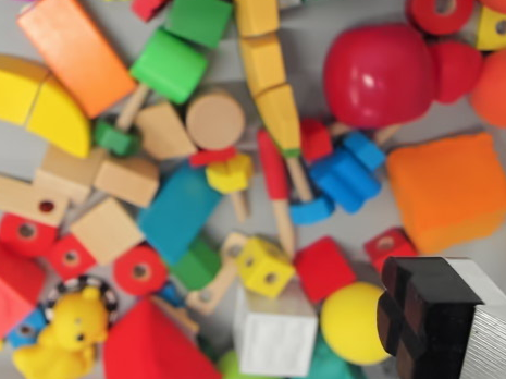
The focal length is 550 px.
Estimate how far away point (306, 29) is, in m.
0.431
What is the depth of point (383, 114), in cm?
38.3
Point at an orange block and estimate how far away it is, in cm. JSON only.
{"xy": [453, 188], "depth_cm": 43.7}
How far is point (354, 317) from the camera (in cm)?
43.4
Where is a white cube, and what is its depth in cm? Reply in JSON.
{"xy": [273, 330], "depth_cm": 44.2}
